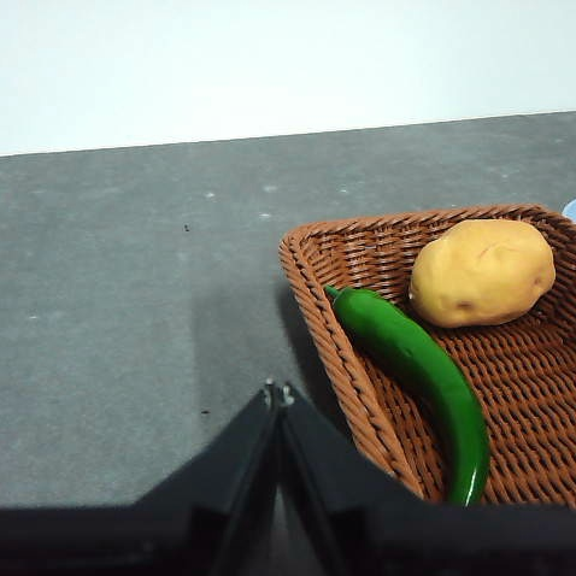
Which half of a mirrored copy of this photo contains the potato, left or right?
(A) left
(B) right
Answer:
A
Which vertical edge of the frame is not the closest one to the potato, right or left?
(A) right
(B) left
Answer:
B
